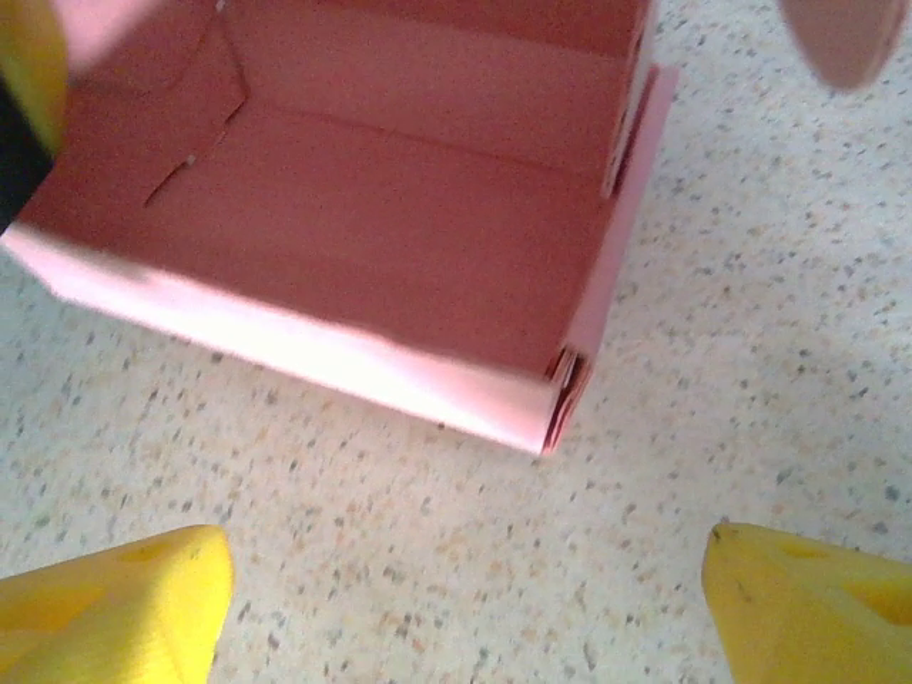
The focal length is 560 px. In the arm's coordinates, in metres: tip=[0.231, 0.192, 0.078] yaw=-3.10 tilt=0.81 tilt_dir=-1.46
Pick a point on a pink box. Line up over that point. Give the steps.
Pink box: pixel (368, 198)
Going straight down, the gripper lands at: (484, 552)
Error right in the picture ~ -0.037 m
Error up in the picture ~ 0.114 m
Picture right, in the arm's axes = (cos(yaw), sin(yaw)) = (cos(-3.10), sin(-3.10)) = (-0.999, -0.042)
Picture up, in the arm's axes = (-sin(yaw), cos(yaw)) = (0.042, -0.999)
Move = error right * picture right + error up * picture up = -0.037 * (-0.999, -0.042) + 0.114 * (0.042, -0.999) = (0.042, -0.112) m
Target = tip + move = (0.231, 0.192) + (0.042, -0.112) = (0.273, 0.080) m
Distance to move = sqrt(0.042**2 + (-0.112)**2) = 0.120 m
Lined up already (within 0.02 m)? 0.120 >= 0.02, so no
